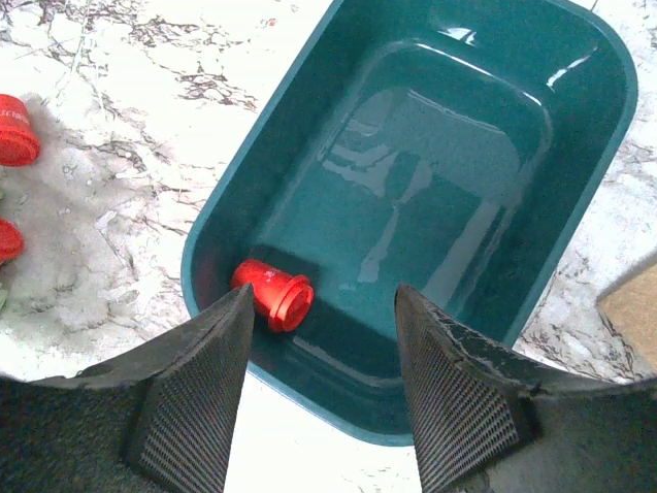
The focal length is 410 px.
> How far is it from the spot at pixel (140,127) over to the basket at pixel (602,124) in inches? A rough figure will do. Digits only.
11
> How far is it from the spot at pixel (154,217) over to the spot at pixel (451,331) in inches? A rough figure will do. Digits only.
9
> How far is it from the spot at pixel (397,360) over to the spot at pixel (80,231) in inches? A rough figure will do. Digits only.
9
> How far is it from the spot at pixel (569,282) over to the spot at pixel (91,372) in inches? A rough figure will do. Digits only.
10
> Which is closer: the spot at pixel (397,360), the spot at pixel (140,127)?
spot at pixel (397,360)
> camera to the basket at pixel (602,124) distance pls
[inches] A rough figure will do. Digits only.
8
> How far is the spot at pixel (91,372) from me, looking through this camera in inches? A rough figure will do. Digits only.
3
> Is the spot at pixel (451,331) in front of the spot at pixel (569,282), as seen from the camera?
yes
